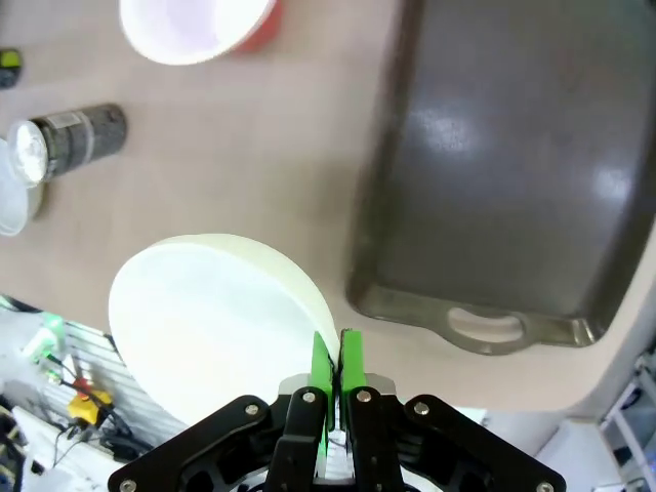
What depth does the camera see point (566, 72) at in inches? 9.6
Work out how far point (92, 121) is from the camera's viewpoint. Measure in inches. 9.7
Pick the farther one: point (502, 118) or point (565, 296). point (565, 296)
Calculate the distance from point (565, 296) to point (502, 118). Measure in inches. 7.6
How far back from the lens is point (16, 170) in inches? 8.2
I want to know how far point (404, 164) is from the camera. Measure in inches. 11.5
